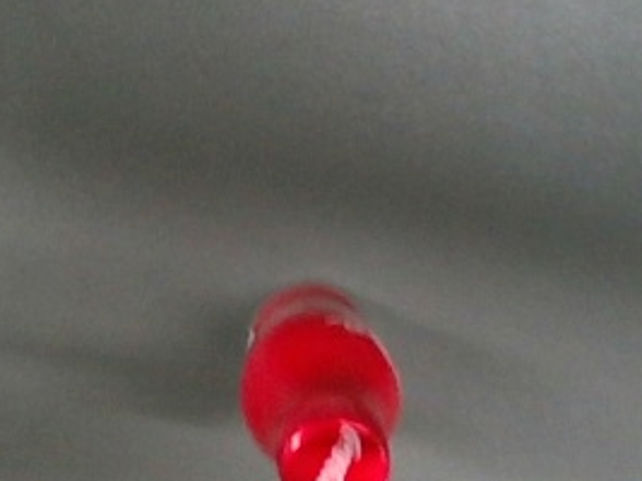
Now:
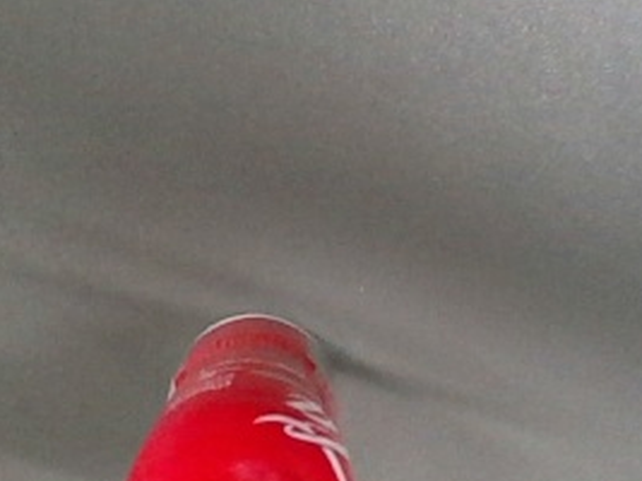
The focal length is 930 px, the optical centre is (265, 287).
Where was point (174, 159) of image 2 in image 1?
[221, 173]
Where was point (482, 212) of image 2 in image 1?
[455, 183]
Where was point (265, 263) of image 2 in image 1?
[298, 241]
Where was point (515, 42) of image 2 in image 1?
[462, 54]
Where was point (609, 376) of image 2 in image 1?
[569, 294]
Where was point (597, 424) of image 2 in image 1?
[566, 332]
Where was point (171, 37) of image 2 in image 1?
[209, 84]
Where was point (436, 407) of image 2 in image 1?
[441, 334]
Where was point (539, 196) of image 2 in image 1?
[496, 165]
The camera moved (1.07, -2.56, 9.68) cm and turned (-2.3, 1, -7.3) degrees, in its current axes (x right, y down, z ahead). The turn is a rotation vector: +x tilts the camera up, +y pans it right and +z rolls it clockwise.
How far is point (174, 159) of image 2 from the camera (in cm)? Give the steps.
Same point in image 1: (221, 173)
Lens distortion: small
With the camera's turn undone = (221, 173) rotated by (2.3, -1, 7.3) degrees = (222, 129)
Disparity in x = 222 - 174 = 48 px
Pixels from centre = 222 - 265 = -43 px
Depth = (focal length * move right - pixels from centre * move ahead) / disparity = (930 * 1.07 - (-43) * 9.68) / 48 = (995.1 - (-416.24)) / 48 = 1411.34 / 48 = 29.4 cm
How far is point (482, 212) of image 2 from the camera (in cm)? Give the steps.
Same point in image 1: (455, 183)
Lens distortion: small
With the camera's turn undone = (455, 183) rotated by (2.3, -1, 7.3) degrees = (453, 170)
Disparity in y = 170 - 212 = -42 px
Pixels from centre = 170 - 287 = -117 px
Depth = (focal length * move down - pixels from centre * move ahead) / disparity = (930 * (-2.56) - (-117) * 9.68) / (-42) = (-2380.8 - (-1132.56)) / (-42) = -1248.24 / (-42) = 29.7 cm
